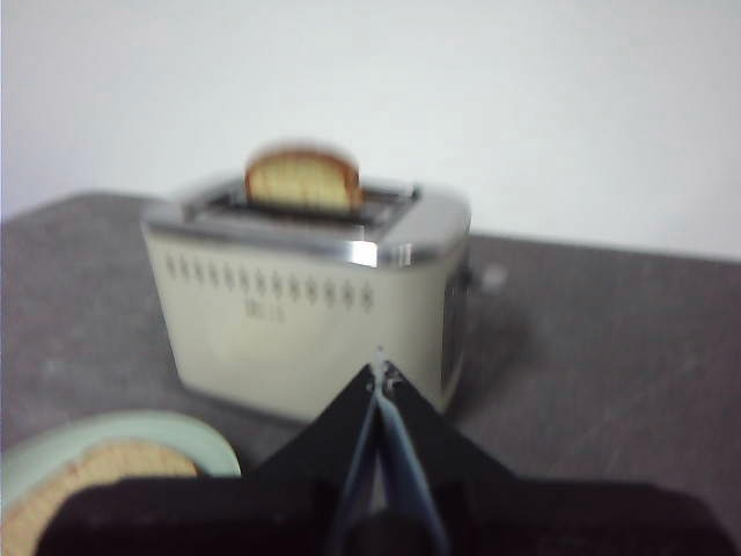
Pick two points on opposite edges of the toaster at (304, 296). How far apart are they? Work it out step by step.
Physical size ≈ 16.6 cm
Endpoints: (302, 419), (306, 211)
Size in pixels = √((306 - 302)² + (419 - 211)²) = 208 px
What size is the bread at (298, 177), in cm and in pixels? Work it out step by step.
Physical size ≈ 8.7 cm
Endpoints: (246, 172), (357, 183)
Size in pixels = √((357 - 246)² + (183 - 172)²) = 112 px
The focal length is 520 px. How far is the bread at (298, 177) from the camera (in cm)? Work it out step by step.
Distance = focal length × physical size / size in pixels = 520 × 8.7 / 112 = 40.4 cm
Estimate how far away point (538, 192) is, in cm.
74.0
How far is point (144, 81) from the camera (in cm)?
87.4
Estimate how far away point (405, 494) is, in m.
0.093
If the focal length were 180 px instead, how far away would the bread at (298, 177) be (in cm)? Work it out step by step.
Distance = focal length × physical size / size in pixels = 180 × 8.7 / 112 = 14.0 cm
